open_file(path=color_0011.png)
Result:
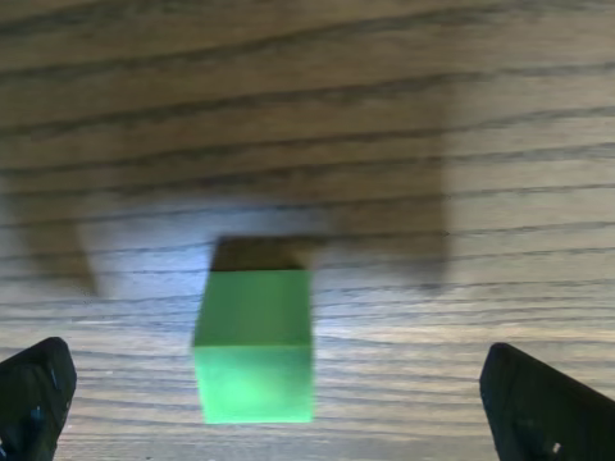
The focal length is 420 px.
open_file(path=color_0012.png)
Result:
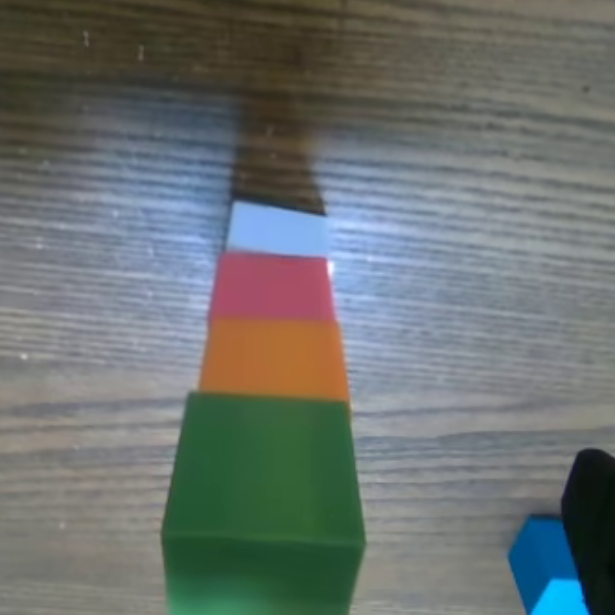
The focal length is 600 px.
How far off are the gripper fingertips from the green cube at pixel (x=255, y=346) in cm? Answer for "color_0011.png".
1.5 centimetres
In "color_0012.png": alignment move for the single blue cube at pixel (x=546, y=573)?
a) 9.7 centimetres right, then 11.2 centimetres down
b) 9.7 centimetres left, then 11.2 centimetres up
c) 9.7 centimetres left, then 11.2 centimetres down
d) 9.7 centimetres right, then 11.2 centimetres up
a
